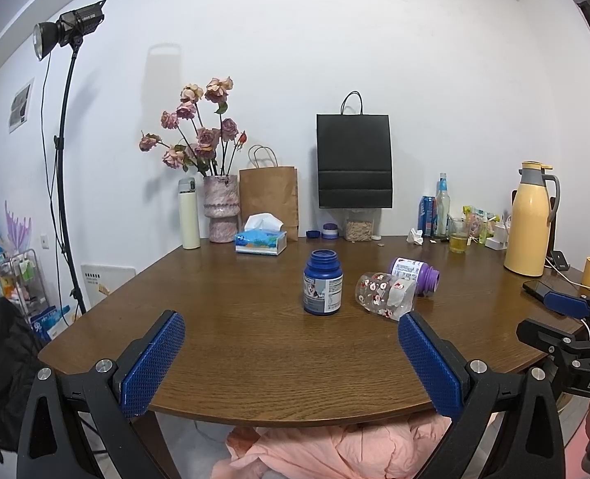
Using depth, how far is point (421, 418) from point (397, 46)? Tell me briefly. Roughly 1215 millimeters.
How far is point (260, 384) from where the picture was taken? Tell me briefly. 249 millimeters, roughly.
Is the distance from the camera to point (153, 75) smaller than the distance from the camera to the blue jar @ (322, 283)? no
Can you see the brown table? yes
